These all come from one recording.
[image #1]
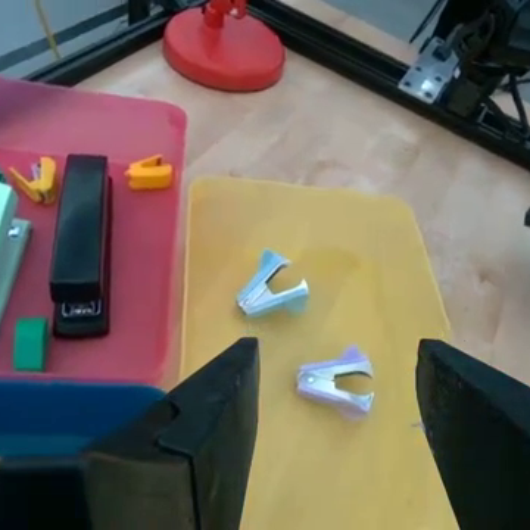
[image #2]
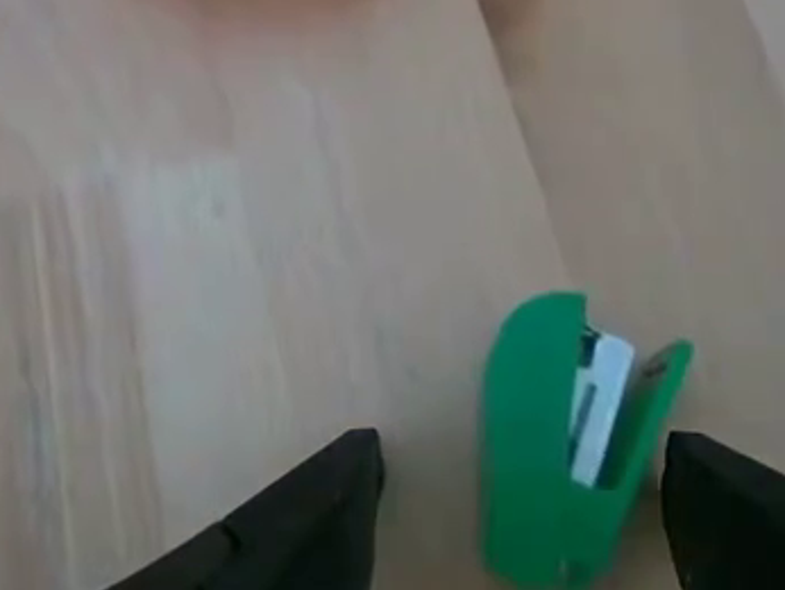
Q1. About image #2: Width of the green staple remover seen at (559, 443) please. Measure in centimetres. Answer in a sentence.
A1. I'd estimate 2.2 centimeters.

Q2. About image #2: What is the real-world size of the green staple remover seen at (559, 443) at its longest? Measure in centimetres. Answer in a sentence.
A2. My estimate is 3.5 centimeters.

